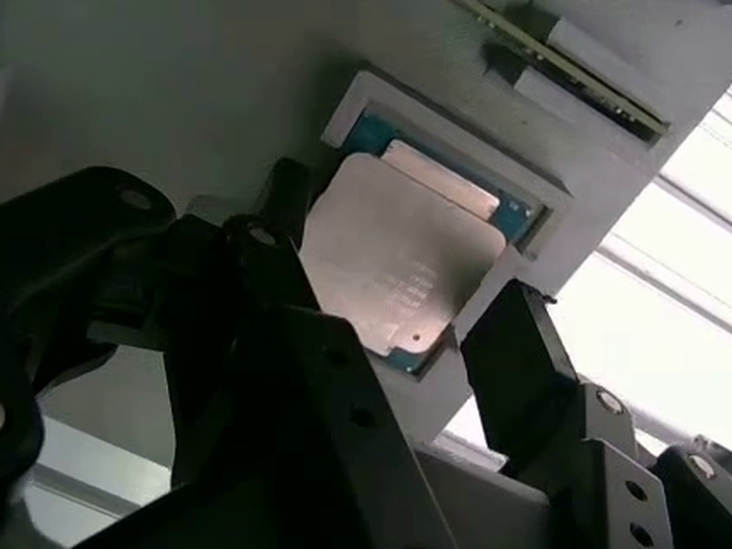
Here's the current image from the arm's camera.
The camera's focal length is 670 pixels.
Estimate the true distance between pixel column 377, row 451 and the cpu seen at column 393, row 266. Report lengths in centimeters. -> ~8 centimeters
Find the distance between the cpu seen at column 393, row 266 and the camera. Report lengths in centimeters. -> ~16 centimeters
From pixel column 702, row 320, how far is pixel column 140, row 34, in centimeters? -> ~16 centimeters
Say how much deeper pixel column 702, row 320 sits than pixel column 377, row 451. Report lengths in centimeters. -> ~11 centimeters
Work out how far pixel column 337, row 60 is from the camera's viewpoint. Report lengths in centimeters. -> ~15 centimeters
Which is nearer to us in this shot, pixel column 140, row 34 or pixel column 495, row 441? -> Pixel column 495, row 441
how far is pixel column 24, row 58 from pixel column 337, row 60 in real life
Report lengths in centimeters. -> ~7 centimeters
Guess how far pixel column 450, row 38 is from the lens. Report lengths in centimeters. -> ~15 centimeters
